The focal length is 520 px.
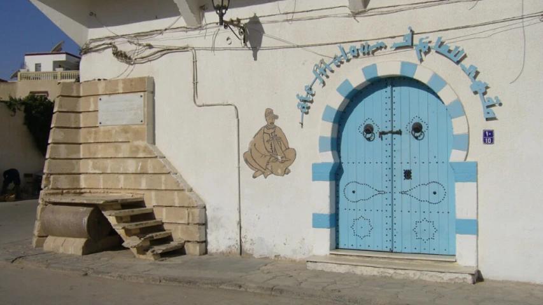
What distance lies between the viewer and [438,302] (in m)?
5.75

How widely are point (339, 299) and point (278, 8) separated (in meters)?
4.54

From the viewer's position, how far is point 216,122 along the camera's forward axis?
28.0 ft

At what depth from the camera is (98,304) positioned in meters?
6.13

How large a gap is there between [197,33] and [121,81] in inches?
67.5

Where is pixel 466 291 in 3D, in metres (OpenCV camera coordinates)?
(2.30, 1.64, 6.16)

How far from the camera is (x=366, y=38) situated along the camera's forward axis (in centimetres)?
747

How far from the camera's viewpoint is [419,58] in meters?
7.12

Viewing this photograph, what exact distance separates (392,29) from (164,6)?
13.4 ft

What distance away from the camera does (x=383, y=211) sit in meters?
7.45

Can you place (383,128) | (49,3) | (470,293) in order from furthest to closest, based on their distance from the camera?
(49,3), (383,128), (470,293)

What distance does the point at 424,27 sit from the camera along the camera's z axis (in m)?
7.11

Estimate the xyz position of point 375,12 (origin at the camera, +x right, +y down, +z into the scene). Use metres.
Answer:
(1.47, -1.99, 7.40)

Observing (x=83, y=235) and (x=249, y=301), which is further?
(x=83, y=235)

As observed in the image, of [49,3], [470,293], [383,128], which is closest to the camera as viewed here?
[470,293]

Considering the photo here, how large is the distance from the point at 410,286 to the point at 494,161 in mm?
1932

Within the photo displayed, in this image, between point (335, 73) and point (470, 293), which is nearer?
point (470, 293)

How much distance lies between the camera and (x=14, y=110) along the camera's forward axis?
822 inches

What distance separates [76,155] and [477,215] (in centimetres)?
700

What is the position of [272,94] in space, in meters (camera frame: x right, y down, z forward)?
(0.01, -0.91, 8.12)

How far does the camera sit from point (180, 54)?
890 cm

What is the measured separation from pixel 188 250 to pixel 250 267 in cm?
147

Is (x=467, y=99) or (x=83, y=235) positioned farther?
(x=83, y=235)
